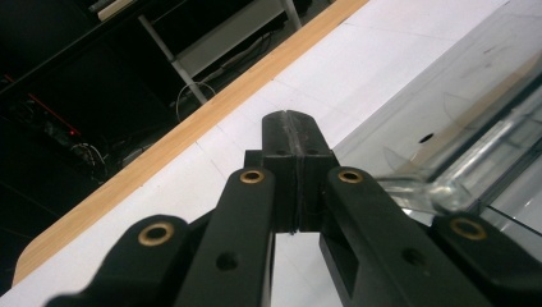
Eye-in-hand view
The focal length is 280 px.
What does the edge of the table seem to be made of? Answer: It seems to be made of light-coloured wood.
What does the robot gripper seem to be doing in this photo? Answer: It seems to be held closed above a white-covered table, near a clear container.
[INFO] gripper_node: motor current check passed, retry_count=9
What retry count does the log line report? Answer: 9
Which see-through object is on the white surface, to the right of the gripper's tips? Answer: a clear container
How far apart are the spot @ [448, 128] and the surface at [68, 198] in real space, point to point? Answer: About 141.3 centimeters.
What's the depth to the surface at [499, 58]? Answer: About 22.0 centimeters.
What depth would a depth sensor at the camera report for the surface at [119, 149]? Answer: About 179.7 centimeters.
